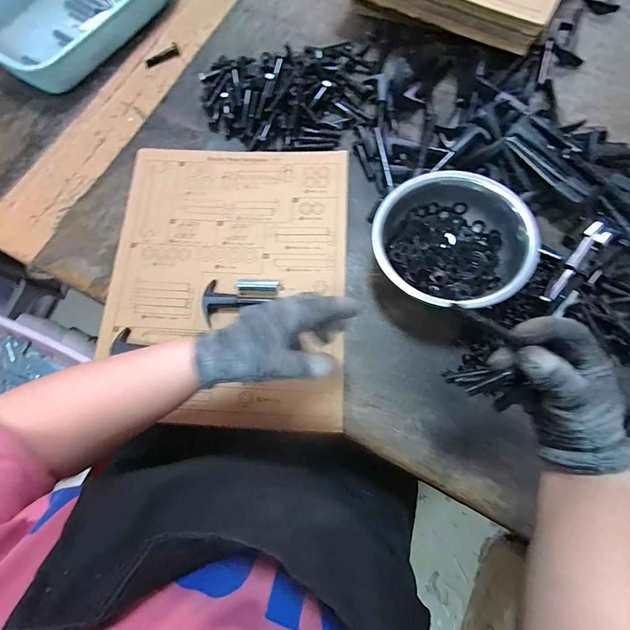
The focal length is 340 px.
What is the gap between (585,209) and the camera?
0.49 meters

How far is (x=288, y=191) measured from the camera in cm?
48.1

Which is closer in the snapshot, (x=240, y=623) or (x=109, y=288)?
(x=240, y=623)

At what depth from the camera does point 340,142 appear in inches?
20.86

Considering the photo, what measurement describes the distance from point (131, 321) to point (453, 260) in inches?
16.41

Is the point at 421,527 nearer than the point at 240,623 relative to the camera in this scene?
No

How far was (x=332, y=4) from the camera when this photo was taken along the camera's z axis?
2.076ft

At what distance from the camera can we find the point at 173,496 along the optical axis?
22.5cm

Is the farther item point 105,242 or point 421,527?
point 421,527

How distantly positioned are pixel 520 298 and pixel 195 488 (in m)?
0.42

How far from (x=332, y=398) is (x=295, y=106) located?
411 millimetres

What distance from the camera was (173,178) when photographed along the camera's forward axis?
1.590 feet

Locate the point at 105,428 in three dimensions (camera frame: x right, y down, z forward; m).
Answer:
(-0.167, 0.090, 0.258)

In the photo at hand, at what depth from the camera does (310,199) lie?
476mm

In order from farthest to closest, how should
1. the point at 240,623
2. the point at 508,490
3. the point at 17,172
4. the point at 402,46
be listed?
the point at 402,46 > the point at 17,172 > the point at 508,490 > the point at 240,623

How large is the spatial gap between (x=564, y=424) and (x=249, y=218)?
1.330 ft

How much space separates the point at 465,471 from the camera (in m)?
0.38

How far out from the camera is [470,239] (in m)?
0.46

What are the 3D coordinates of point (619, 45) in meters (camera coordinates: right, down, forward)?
(0.486, -0.431, 0.602)

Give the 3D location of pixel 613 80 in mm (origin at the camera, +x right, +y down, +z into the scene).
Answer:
(459, -362, 578)

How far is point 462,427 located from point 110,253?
1.643 ft

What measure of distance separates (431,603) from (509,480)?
2.798 ft

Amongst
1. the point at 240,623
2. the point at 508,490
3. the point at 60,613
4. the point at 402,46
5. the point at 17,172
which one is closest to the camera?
the point at 60,613
